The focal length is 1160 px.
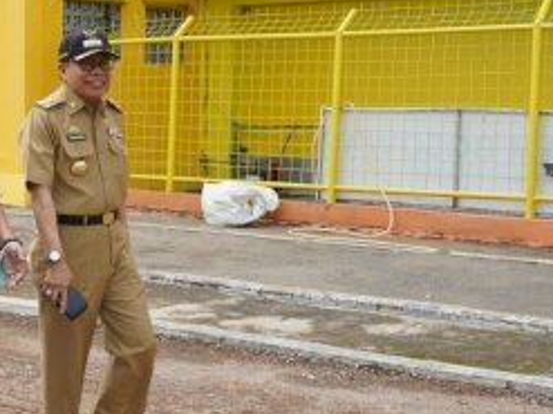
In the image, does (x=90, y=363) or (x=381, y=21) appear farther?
(x=381, y=21)

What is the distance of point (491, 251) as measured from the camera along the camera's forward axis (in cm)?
1044

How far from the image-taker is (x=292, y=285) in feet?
27.9

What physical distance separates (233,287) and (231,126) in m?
6.31

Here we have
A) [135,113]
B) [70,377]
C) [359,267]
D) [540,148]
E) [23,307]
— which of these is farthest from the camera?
[135,113]

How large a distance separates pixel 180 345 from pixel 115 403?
8.13ft

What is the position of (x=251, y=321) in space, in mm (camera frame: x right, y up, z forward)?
(-162, -725, 7454)

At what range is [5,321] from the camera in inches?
292

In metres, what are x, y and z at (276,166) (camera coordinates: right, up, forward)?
(-0.01, 0.50, 14.33)

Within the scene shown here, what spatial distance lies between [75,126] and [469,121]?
784 centimetres

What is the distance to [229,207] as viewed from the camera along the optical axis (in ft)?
38.5

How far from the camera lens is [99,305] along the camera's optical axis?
435cm

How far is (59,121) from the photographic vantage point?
4.31 meters

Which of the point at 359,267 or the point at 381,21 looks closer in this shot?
the point at 359,267

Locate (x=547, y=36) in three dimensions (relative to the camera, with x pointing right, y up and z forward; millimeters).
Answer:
(3021, 1921, 13372)

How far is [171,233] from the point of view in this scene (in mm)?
11233

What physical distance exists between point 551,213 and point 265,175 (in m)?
4.12

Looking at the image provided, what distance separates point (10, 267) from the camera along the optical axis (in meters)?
3.73

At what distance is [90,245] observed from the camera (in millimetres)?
4291

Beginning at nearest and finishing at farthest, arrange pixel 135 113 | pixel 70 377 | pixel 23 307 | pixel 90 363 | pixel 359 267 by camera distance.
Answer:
pixel 70 377 → pixel 90 363 → pixel 23 307 → pixel 359 267 → pixel 135 113

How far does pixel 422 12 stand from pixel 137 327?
10.3m

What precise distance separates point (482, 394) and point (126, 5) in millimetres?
9157

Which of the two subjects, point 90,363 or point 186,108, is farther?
point 186,108
